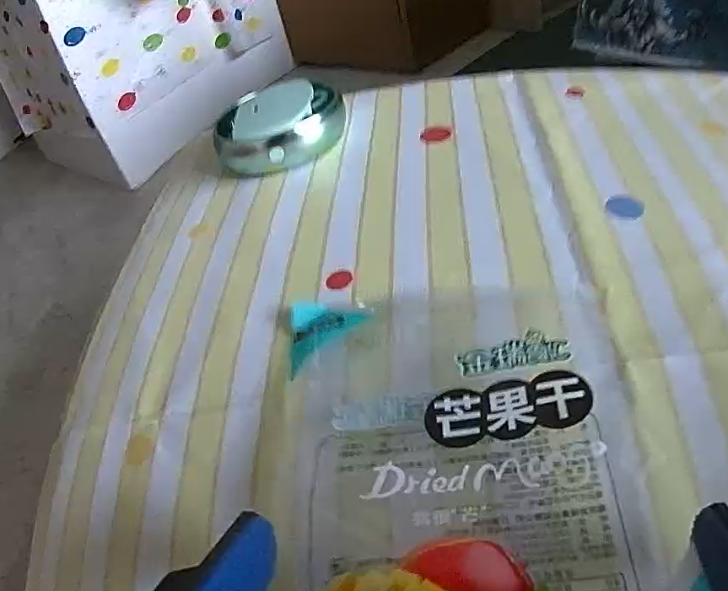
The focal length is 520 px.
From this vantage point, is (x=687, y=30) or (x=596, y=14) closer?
(x=687, y=30)

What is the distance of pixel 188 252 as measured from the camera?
22.8cm

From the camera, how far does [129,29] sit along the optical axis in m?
1.04

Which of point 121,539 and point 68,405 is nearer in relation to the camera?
point 121,539

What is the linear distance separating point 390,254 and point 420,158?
2.44 inches

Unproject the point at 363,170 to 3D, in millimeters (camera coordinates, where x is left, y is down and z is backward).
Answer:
(2, -56, -232)

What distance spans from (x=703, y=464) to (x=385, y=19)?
1286 millimetres

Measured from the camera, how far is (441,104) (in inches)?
10.28

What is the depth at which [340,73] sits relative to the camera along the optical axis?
1349 millimetres

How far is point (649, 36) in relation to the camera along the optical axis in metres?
0.39

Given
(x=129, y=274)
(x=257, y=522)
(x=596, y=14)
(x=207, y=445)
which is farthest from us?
(x=596, y=14)

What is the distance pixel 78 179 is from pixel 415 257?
1.64m

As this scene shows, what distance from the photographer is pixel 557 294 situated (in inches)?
6.24

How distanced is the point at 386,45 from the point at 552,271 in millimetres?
1233

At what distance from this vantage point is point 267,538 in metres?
0.11

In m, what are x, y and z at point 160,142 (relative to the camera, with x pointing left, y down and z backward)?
(0.539, -0.405, -1.245)

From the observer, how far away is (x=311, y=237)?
20.8 centimetres

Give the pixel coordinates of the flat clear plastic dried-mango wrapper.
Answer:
(459, 523)
